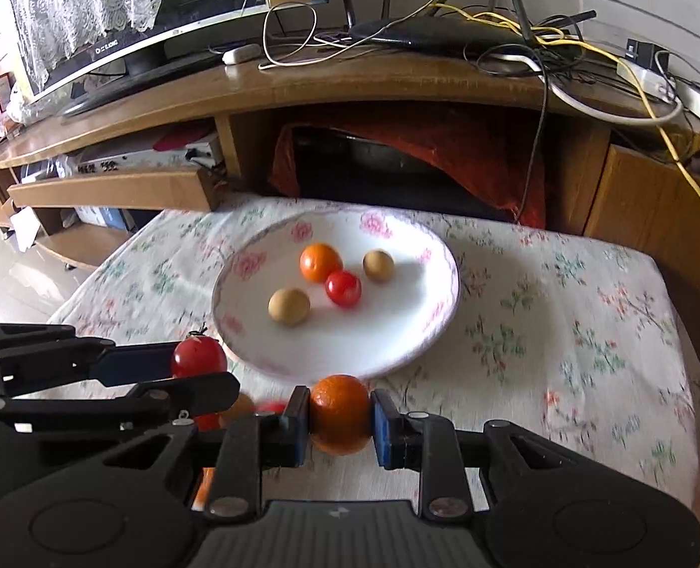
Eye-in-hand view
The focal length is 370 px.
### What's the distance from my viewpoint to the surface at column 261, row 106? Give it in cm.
That's 36 centimeters.

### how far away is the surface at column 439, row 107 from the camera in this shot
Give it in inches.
The surface at column 439, row 107 sits about 17 inches away.

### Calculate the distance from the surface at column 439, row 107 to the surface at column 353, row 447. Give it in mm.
Just about 425 millimeters.

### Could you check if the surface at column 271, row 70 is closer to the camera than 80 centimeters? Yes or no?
yes

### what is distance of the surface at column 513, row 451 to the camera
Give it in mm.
It's about 71 millimeters away.

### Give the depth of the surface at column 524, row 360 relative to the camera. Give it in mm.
The surface at column 524, row 360 sits about 238 millimeters away.

